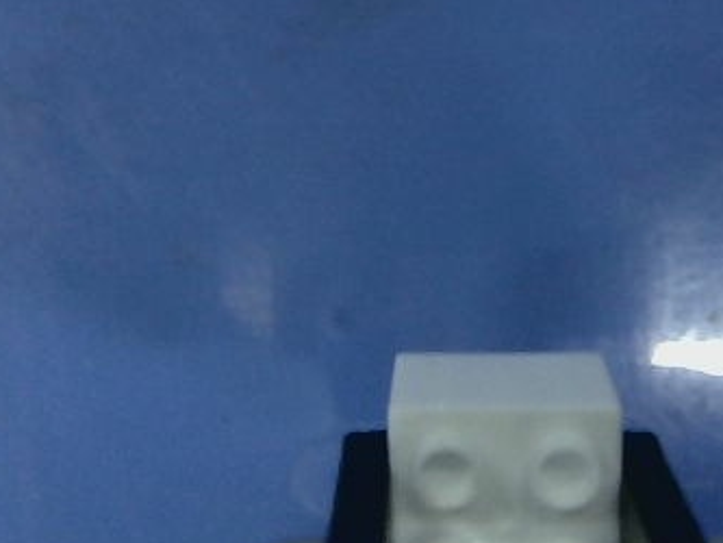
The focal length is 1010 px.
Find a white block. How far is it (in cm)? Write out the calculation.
Location: (504, 444)
Edge pixels: (391, 486), (617, 486)
Size in the image = 617 - 391 = 226 px
Real size ≈ 3.1 cm
Depth = focal length · real size / size in the image = 1010 · 3.1 / 226 = 13.9 cm
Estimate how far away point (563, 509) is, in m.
0.134
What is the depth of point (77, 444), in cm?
18.5
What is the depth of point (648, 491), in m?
0.137
